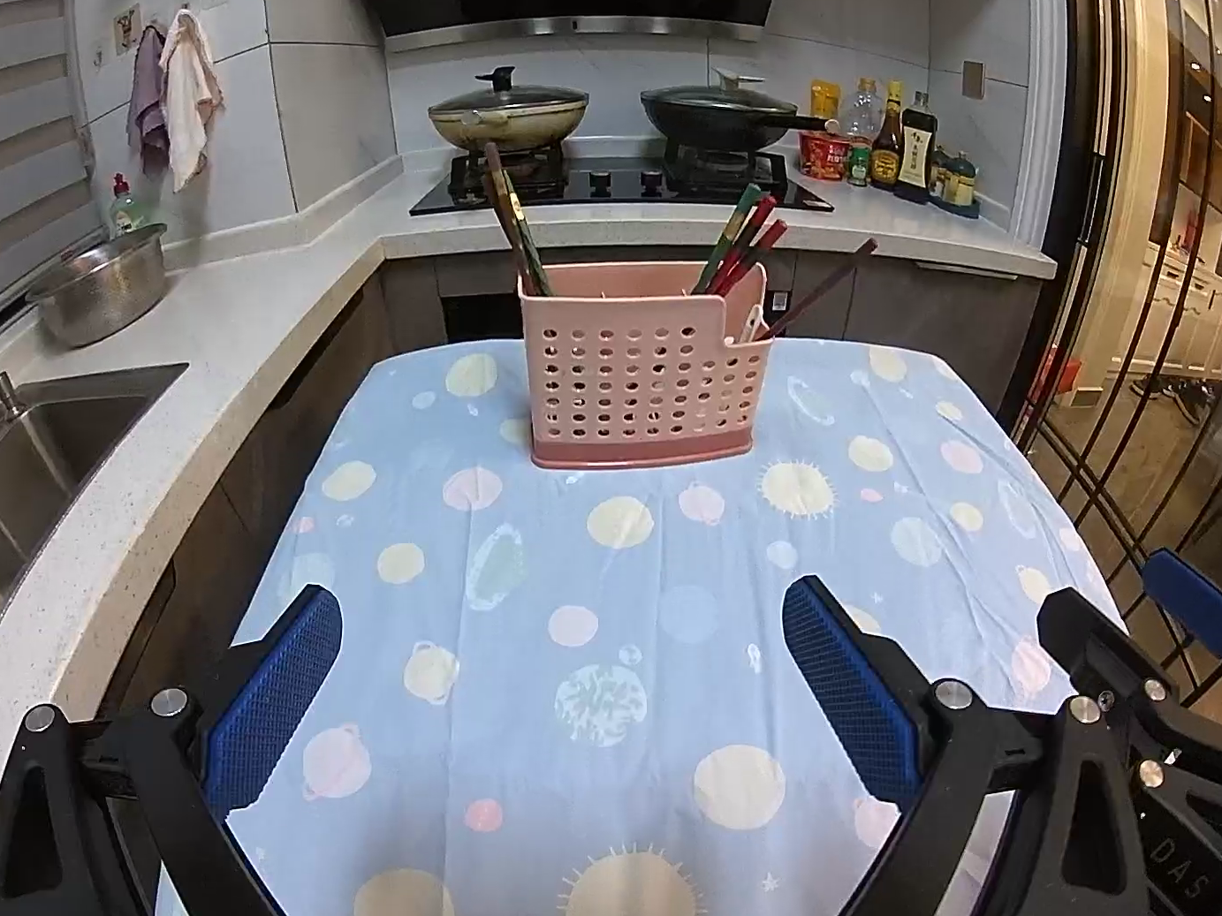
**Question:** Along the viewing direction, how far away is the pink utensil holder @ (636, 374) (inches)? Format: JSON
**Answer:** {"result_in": 15.0}

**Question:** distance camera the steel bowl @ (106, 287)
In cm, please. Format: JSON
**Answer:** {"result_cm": 57.5}

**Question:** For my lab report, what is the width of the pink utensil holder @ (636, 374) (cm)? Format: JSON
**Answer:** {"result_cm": 17.7}

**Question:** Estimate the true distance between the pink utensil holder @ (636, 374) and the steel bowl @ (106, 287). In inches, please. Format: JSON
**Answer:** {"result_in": 29.9}

